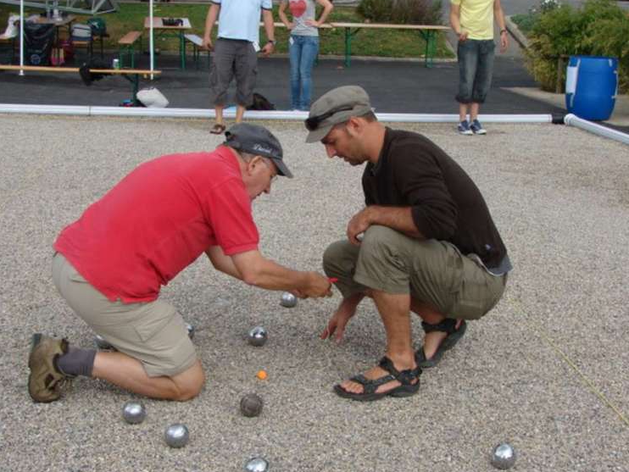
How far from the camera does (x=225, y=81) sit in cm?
985

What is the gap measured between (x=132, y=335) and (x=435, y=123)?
800 cm

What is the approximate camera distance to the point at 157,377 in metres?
3.73

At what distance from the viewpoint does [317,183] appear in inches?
309

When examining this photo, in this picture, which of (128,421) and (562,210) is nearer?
(128,421)

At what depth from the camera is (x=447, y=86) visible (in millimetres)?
15459

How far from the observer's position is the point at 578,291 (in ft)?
17.5

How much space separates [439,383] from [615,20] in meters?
10.2

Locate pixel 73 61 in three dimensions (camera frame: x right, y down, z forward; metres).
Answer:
(-4.49, -3.25, 16.64)

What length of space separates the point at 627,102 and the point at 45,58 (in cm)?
964

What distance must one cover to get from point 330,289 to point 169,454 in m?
0.96

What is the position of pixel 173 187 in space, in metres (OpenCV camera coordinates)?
(-0.56, -0.19, 3.56)

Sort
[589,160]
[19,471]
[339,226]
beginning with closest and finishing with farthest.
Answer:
[19,471], [339,226], [589,160]

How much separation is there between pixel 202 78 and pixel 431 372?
38.5ft

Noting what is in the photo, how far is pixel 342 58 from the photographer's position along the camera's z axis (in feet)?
62.7

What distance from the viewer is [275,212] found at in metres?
6.90

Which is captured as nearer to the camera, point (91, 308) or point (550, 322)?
point (91, 308)

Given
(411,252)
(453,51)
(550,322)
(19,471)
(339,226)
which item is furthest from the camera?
(453,51)

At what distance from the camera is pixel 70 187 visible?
7403 mm

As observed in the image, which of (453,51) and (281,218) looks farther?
(453,51)

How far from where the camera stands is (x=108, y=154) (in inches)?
341

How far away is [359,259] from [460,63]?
22.3 feet

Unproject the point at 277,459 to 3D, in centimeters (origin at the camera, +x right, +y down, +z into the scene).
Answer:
(-14, 85, 339)
